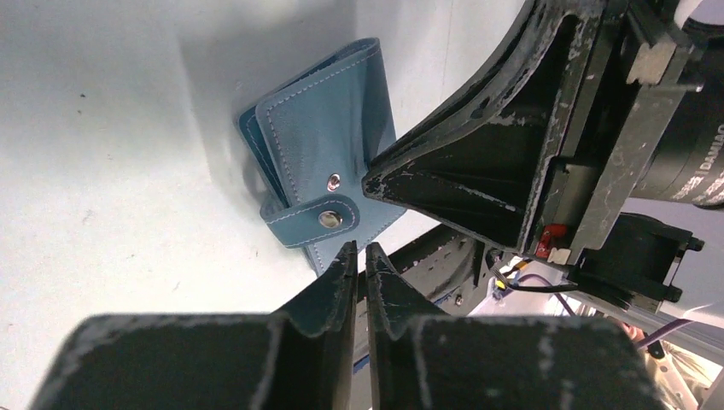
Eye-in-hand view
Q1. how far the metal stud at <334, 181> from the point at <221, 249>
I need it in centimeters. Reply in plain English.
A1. Straight-line distance, the metal stud at <334, 181> to the point at <221, 249>: 5.8 centimeters.

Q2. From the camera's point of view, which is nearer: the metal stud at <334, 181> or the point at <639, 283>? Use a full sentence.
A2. Of the two, the metal stud at <334, 181> and the point at <639, 283>, the one nearest the camera is the metal stud at <334, 181>.

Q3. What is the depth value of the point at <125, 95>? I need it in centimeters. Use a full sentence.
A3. The distance from the camera to the point at <125, 95> comes out to 11.8 centimeters.

